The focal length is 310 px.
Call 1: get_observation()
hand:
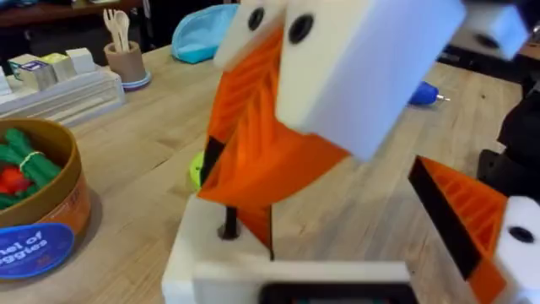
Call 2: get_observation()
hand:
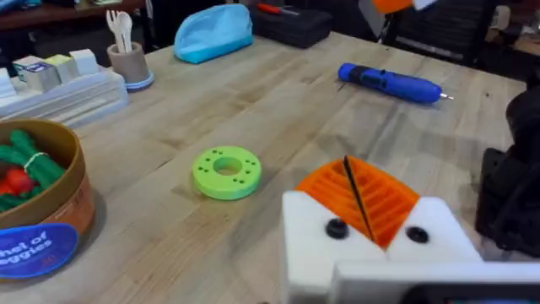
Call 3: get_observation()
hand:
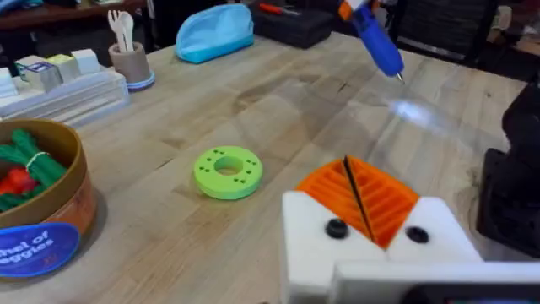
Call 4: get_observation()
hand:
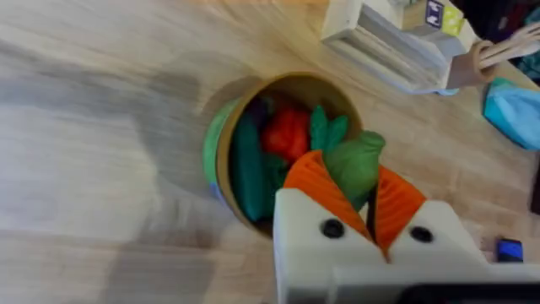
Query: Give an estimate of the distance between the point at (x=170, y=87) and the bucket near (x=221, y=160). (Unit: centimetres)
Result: 11.4
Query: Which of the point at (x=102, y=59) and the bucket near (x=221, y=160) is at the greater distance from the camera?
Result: point at (x=102, y=59)
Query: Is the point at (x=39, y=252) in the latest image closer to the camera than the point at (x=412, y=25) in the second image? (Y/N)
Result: Y
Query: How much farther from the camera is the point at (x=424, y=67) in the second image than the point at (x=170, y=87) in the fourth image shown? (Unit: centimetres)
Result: 47.7
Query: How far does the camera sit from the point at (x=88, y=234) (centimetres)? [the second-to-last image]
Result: 31.9
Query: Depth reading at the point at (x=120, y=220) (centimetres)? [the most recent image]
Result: 27.6
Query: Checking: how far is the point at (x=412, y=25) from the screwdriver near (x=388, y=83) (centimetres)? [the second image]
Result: 120.8
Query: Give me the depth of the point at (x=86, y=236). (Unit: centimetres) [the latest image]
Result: 26.3
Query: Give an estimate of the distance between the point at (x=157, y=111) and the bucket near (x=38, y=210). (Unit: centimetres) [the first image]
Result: 30.1
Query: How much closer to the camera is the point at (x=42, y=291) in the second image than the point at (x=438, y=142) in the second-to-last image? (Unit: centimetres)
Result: 23.8
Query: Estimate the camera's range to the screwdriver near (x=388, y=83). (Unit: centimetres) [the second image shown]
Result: 61.5
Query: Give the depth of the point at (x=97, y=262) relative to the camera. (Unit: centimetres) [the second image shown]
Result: 30.2
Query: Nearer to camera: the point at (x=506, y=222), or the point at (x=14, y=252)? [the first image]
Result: point at (x=506, y=222)
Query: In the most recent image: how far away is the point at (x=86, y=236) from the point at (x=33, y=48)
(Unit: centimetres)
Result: 15.7
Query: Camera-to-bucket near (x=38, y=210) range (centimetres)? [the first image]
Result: 24.2
